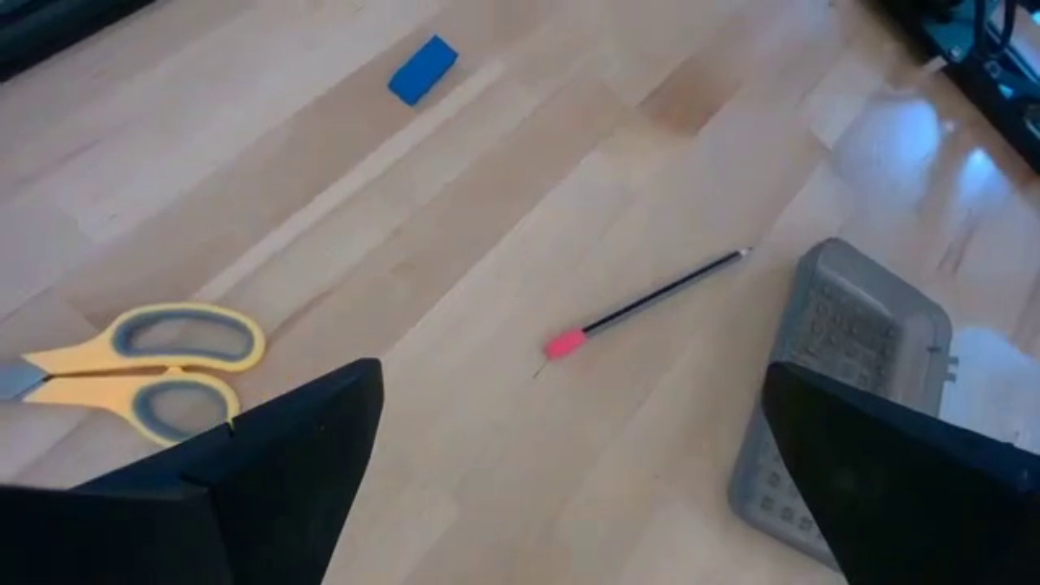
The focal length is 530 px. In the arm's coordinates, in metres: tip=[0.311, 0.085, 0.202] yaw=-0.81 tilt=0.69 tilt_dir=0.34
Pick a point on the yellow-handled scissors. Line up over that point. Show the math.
Yellow-handled scissors: at (70, 374)
Going straight down, the gripper lands at: (425, 425)
Gap right in the picture ≈ -0.173 m
Gap up in the picture ≈ 0.021 m
Picture right, in the arm's axes = (cos(yaw), sin(yaw)) = (cos(-0.81), sin(-0.81)) = (0.689, -0.724)
Picture up, in the arm's axes = (-sin(yaw), cos(yaw)) = (0.724, 0.689)
Move = gap right × picture right + gap up × picture up = -0.173 × (0.689, -0.724) + 0.021 × (0.724, 0.689) = (-0.104, 0.140) m
New position = tip + move = (0.311, 0.085) + (-0.104, 0.140) = (0.207, 0.225) m
Distance to move = √((-0.104)² + 0.140²) = 0.174 m
Already lined up (within 0.02 m)? 0.174 ≥ 0.02, so no
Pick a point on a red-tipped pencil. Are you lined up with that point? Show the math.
Red-tipped pencil: at (564, 343)
Going straight down, the gripper lands at: (425, 425)
Gap right in the picture ≈ 0.083 m
Gap up in the picture ≈ 0.051 m
Picture right, in the arm's axes = (cos(yaw), sin(yaw)) = (cos(-0.81), sin(-0.81)) = (0.689, -0.724)
Picture up, in the arm's axes = (-sin(yaw), cos(yaw)) = (0.724, 0.689)
Move = gap right × picture right + gap up × picture up = 0.083 × (0.689, -0.724) + 0.051 × (0.724, 0.689) = (0.094, -0.025) m
New position = tip + move = (0.311, 0.085) + (0.094, -0.025) = (0.405, 0.060) m
Distance to move = √(0.094² + (-0.025)²) = 0.097 m
Lined up (within 0.02 m)? 0.097 ≥ 0.02, so no
